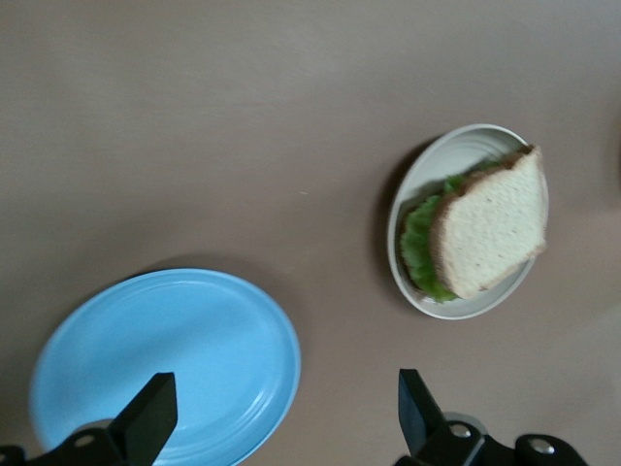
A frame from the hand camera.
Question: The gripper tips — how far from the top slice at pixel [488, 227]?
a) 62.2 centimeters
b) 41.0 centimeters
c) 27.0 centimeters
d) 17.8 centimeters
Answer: c

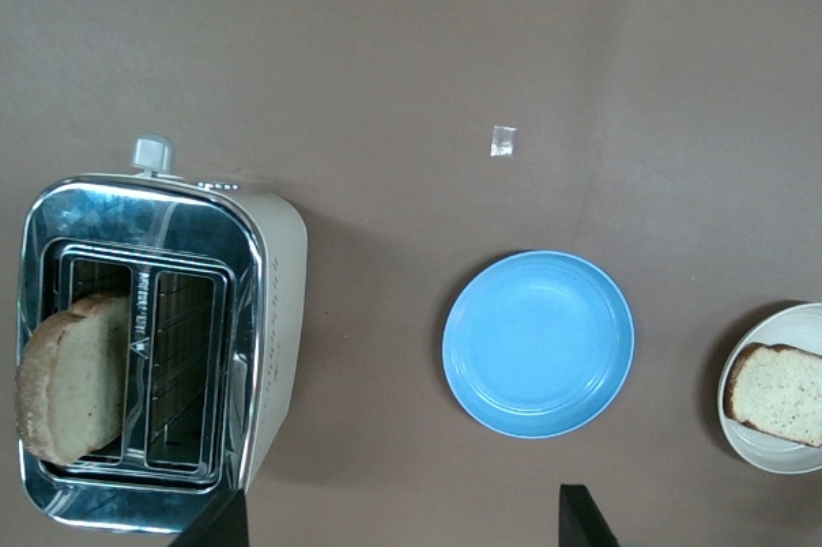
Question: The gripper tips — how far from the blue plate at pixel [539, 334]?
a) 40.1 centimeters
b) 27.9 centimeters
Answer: a

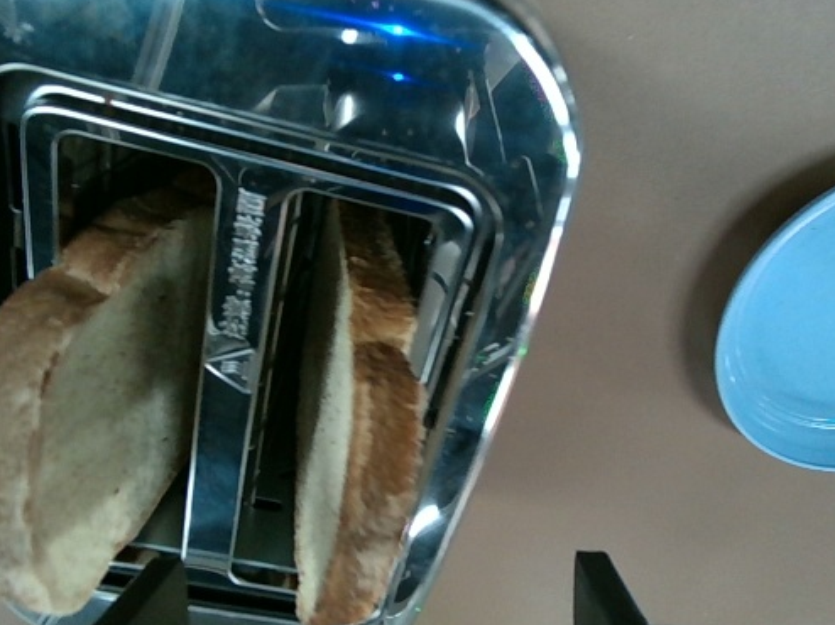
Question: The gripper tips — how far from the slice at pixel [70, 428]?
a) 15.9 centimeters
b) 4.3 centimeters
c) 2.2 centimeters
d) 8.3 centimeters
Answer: d

